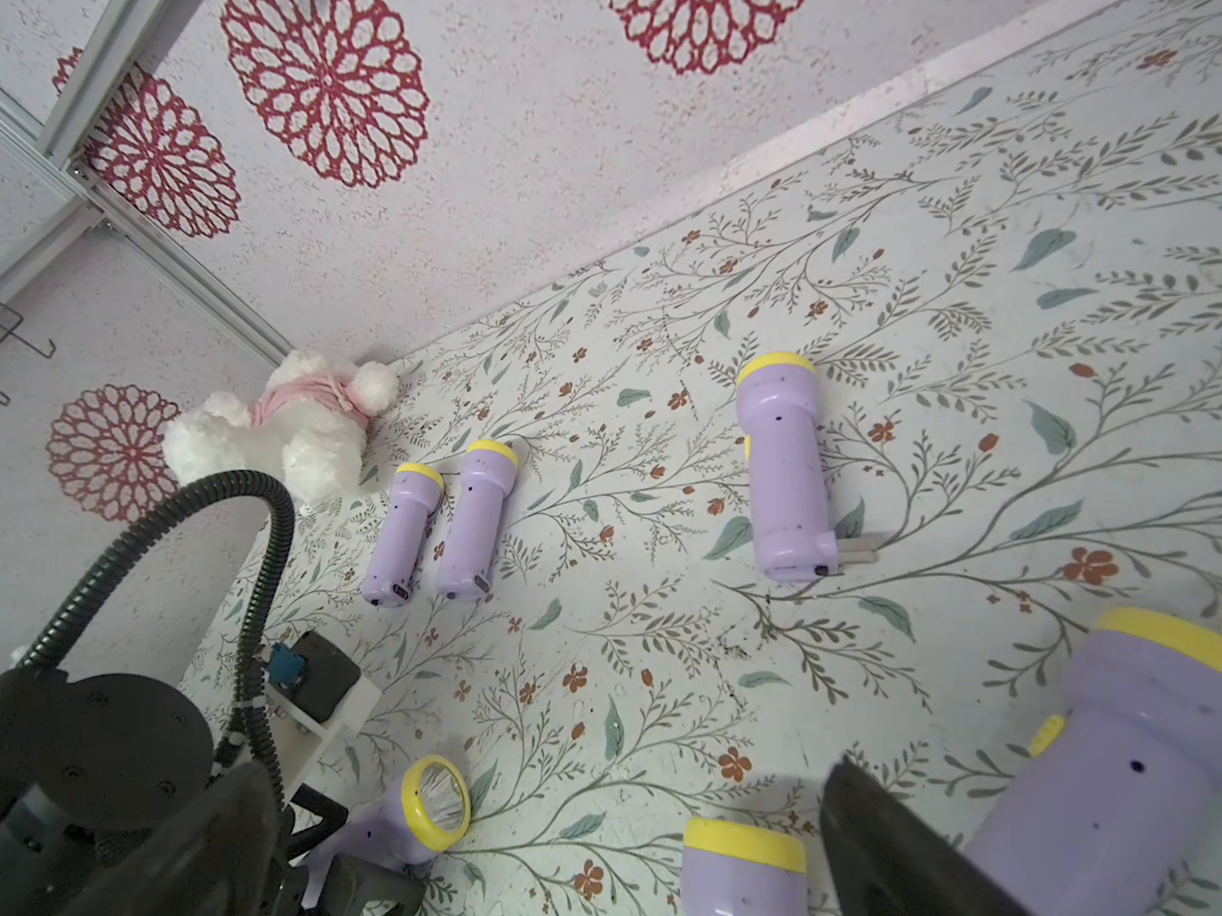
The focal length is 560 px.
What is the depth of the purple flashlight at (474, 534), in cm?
43.1
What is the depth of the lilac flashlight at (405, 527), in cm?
46.9
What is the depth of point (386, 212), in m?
0.673
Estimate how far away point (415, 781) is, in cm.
31.1
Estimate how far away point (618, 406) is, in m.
0.457
